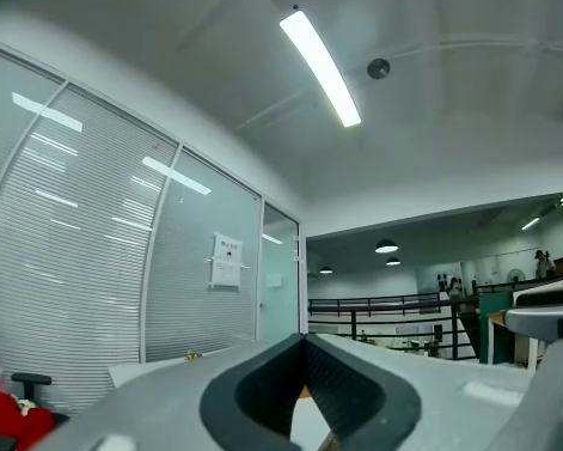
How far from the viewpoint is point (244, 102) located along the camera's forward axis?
2.046m

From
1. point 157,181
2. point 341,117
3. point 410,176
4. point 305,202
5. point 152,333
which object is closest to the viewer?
point 152,333

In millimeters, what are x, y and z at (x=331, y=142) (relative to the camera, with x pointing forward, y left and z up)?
(2769, -789, 1358)

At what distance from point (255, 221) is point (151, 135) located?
126.2 cm

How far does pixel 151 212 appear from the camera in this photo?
1141 mm

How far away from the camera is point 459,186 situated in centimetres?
170.9

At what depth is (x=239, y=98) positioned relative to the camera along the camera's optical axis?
1994 mm

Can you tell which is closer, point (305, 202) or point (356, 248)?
point (305, 202)

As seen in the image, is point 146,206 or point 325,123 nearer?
point 146,206

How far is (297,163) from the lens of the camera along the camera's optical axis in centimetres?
309.8

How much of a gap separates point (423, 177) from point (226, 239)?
261.4cm

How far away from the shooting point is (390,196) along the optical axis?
7.477 feet

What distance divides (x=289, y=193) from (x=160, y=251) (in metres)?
1.948

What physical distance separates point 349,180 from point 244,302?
7.687 ft

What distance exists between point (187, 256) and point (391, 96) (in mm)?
3025

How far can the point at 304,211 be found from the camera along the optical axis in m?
2.972

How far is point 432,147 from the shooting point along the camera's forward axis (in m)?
2.057

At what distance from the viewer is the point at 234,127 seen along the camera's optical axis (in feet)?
6.547

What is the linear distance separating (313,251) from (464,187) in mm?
5164

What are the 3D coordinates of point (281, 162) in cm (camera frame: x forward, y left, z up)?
(268.1, 0.8, 95.5)

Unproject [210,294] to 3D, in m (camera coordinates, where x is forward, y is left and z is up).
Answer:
(1.374, 0.586, -0.554)

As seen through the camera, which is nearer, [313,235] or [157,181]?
[157,181]

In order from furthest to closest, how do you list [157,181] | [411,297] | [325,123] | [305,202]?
[411,297] → [305,202] → [325,123] → [157,181]
